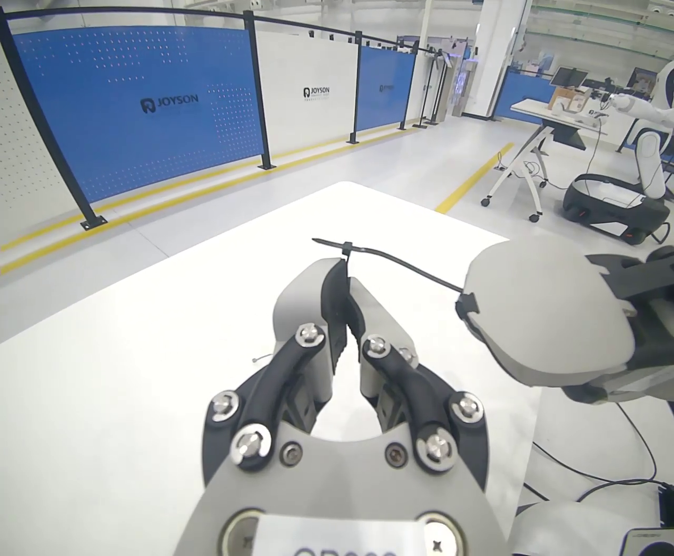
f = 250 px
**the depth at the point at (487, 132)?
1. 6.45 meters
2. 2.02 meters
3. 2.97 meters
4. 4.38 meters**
4

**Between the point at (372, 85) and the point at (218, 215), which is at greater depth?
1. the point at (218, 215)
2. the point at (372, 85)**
2

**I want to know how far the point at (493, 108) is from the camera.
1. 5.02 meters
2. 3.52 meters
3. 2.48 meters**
1

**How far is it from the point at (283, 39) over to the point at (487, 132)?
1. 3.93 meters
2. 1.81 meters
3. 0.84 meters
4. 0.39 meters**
1

